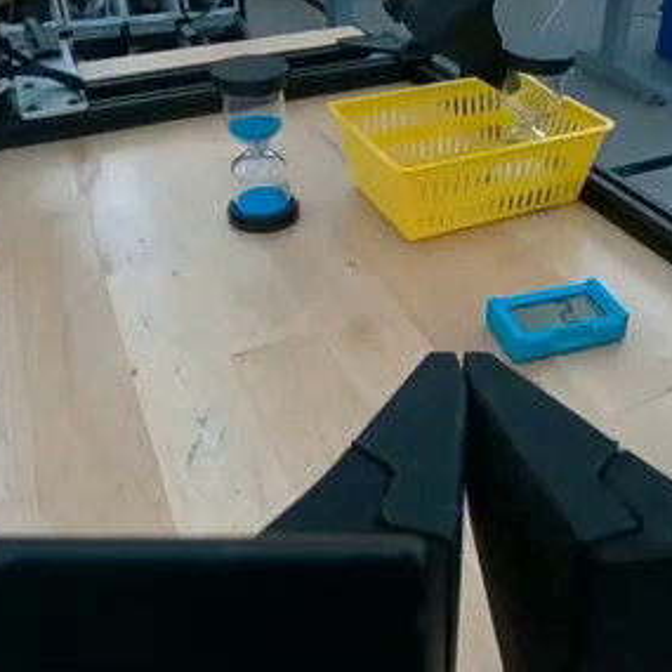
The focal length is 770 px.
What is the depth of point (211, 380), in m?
0.36
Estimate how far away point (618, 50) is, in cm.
278.2
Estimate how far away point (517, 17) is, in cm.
327.2
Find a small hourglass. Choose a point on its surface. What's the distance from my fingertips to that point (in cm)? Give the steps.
Where the fingertips would meet: pixel (461, 378), depth: about 10.9 cm
Small hourglass: pixel (251, 78), depth: about 43.3 cm
Forward = object depth - fingertip depth = 43.3 - 10.9 = 32.4 cm
Right of the fingertips: about -8.7 cm
Down from the fingertips: about -11.4 cm
Distance = sqrt(forward^2 + right^2 + down^2) = sqrt(32.4^2 + (-8.7)^2 + (-11.4)^2) = 35.4 cm
